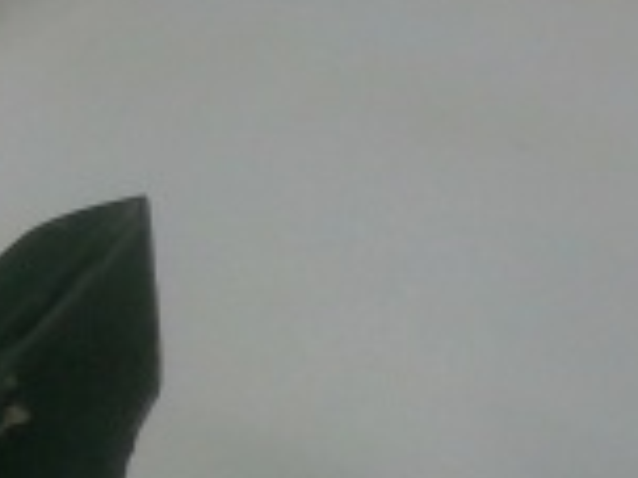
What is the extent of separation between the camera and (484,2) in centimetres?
39.3

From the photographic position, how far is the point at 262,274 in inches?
11.33

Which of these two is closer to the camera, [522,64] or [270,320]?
[270,320]

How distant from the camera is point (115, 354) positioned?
87 millimetres

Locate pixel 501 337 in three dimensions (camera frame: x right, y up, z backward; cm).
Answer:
(5.2, -2.8, -25.3)

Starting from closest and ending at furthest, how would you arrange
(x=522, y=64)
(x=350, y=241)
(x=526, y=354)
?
(x=526, y=354) < (x=350, y=241) < (x=522, y=64)

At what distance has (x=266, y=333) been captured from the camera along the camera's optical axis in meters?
0.270

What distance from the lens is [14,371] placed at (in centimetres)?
7.1

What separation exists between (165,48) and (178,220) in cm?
11.9

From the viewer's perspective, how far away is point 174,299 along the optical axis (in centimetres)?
28.6

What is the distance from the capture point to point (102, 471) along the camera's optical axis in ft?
0.277

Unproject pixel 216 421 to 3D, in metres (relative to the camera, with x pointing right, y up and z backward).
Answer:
(-0.026, -0.048, -0.249)

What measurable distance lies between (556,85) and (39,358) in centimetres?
29.3

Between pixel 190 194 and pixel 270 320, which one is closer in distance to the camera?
pixel 270 320

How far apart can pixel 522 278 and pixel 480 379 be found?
0.039m

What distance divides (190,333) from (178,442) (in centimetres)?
3.8

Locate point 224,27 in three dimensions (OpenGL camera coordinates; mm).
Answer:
(-41, 95, -410)

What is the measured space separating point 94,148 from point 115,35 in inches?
3.38

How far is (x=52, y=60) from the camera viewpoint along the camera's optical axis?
0.410 metres

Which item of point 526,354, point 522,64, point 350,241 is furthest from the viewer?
point 522,64

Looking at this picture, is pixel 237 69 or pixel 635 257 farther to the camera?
pixel 237 69

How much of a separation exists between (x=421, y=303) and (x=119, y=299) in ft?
0.610

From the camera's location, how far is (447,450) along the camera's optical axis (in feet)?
0.753
